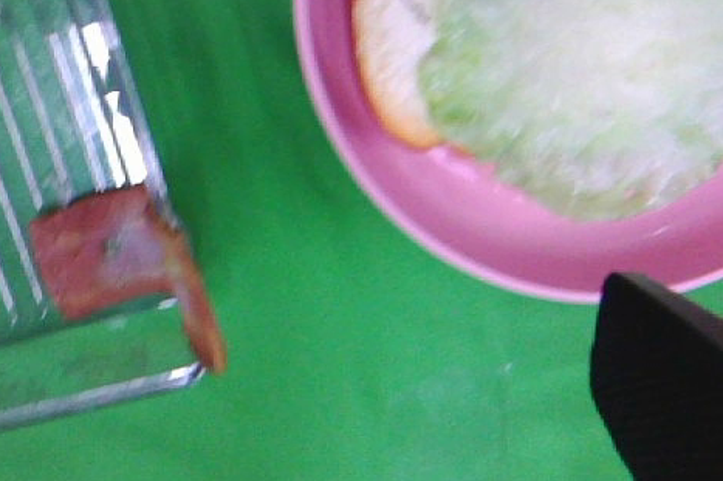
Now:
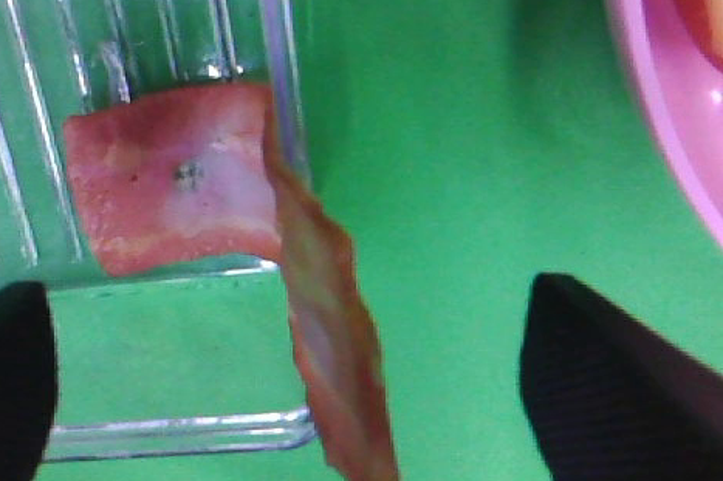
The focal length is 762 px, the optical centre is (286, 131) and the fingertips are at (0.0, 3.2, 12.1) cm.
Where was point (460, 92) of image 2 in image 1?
[271, 175]
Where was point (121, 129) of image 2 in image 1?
[65, 224]
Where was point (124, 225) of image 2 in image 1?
[74, 284]
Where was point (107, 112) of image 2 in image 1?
[55, 215]
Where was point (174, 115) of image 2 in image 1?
[97, 211]
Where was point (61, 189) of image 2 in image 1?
[30, 270]
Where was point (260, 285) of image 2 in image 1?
[166, 311]
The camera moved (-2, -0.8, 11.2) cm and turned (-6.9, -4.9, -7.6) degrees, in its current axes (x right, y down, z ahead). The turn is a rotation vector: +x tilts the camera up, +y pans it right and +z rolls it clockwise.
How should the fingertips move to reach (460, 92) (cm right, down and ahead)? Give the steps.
In image 1: (271, 175)
Lens distortion: small
With the camera's turn undone = (271, 175) rotated by (6.9, 4.9, 7.6) degrees = (337, 85)
Shift in x = 337 − 460 = -123 px
Pixels from centre = 337 − 286 = 51 px
Depth = (focal length × move right − pixels from centre × move ahead) / shift = (762 × (-2) − 51 × 11.2) / (-123) = (-1524 − 571.2) / (-123) = -2095.2 / (-123) = 17.0 cm
Right of the camera = (x − centre x) × depth / focal length = (460 − 286) × 17.0 / 762 = 3.9 cm
Down from the camera = (y − centre y) × depth / focal length = (92 − 131) × 17.0 / 762 = -0.9 cm
Offset = (right, down, depth) − fingertips = (3.9, -0.9, 17.0) − (0.0, 3.2, 12.1) = (3.9, -4.1, 4.9) cm
Would closing now pinch that exact spot? no
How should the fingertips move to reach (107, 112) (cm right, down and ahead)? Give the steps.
In image 1: (55, 215)
Lens distortion: small, but the shift is too small to rely on once the turn is undone
Depth ≈ 16.5 cm
Right of the camera = (x − centre x) × depth / focal length = (107 − 286) × 16.5 / 762 = -3.9 cm
Down from the camera = (y − centre y) × depth / focal length = (112 − 131) × 16.5 / 762 = -0.4 cm
Offset = (right, down, depth) − fingertips = (-3.9, -0.4, 16.5) − (0.0, 3.2, 12.1) = (-3.9, -3.6, 4.4) cm
Would closing now pinch that exact spot? no
